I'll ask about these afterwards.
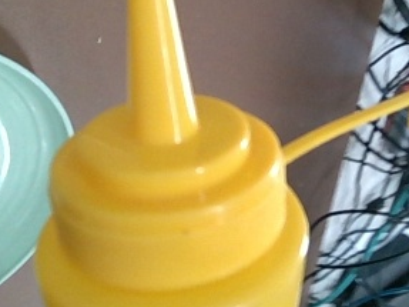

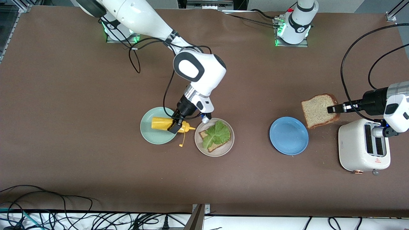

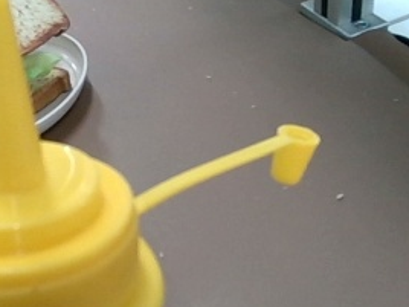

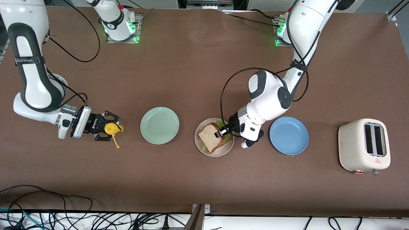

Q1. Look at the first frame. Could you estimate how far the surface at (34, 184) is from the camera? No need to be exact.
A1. Approximately 35 cm

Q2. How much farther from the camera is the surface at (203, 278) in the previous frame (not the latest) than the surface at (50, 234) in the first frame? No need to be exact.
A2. 27 cm

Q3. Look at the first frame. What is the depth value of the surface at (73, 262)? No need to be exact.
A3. Approximately 9 cm

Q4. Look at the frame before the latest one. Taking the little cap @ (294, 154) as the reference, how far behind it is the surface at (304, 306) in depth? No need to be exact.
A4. Approximately 19 cm

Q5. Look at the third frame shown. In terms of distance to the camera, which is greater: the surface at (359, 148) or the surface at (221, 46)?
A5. The surface at (221, 46)

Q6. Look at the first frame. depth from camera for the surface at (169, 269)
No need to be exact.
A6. Approximately 8 cm

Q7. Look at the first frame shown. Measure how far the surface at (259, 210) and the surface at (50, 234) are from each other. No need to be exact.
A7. Approximately 4 cm

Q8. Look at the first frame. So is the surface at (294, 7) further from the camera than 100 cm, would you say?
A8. No

